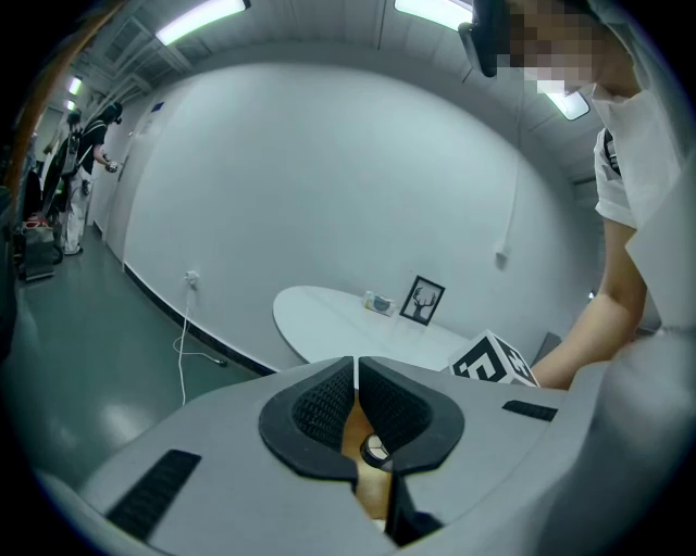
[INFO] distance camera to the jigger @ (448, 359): Not in the image
